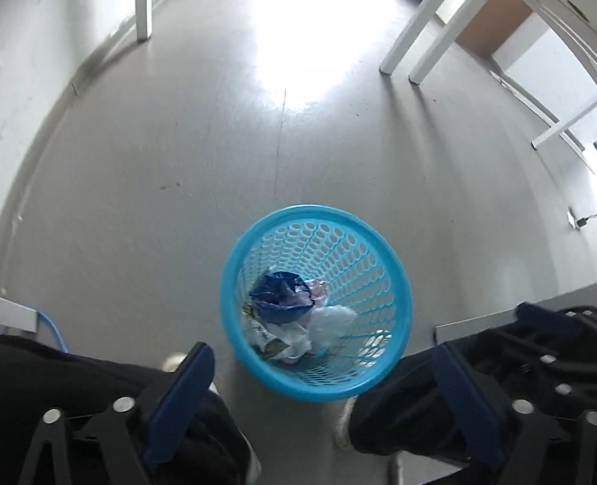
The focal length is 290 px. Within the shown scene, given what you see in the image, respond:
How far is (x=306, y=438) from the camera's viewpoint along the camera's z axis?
0.493 m

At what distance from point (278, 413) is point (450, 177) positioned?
0.889 meters

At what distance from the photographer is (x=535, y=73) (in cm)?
146.7

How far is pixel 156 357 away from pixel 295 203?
46.0 cm

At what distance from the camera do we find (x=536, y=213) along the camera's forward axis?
1.029 metres

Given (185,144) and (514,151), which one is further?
(514,151)

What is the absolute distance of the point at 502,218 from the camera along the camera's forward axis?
911 millimetres

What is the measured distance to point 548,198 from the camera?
1.138 metres

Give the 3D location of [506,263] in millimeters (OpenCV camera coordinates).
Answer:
(715, 59, 826)

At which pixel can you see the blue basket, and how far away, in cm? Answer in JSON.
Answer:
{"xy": [315, 384], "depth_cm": 35.2}

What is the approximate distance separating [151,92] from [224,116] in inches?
10.48

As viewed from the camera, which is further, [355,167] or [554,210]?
[554,210]

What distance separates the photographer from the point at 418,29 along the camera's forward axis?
0.815 metres

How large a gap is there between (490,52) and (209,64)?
90.28 inches

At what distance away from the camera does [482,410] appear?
6.8 cm

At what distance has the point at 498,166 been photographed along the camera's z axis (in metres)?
1.049

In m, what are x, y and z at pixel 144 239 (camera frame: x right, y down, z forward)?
(-0.333, -0.014, 0.572)

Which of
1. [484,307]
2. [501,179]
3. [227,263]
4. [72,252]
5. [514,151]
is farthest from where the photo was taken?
[514,151]
